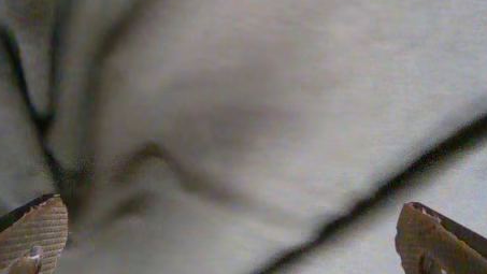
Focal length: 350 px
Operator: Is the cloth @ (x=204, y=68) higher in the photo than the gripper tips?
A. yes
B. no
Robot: A
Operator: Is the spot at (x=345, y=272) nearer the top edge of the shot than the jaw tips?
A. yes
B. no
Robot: B
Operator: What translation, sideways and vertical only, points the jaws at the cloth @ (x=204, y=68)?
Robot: 1.4 centimetres left and 0.3 centimetres up
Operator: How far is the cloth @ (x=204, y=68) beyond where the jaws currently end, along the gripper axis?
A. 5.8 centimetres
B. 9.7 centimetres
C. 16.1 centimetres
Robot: B
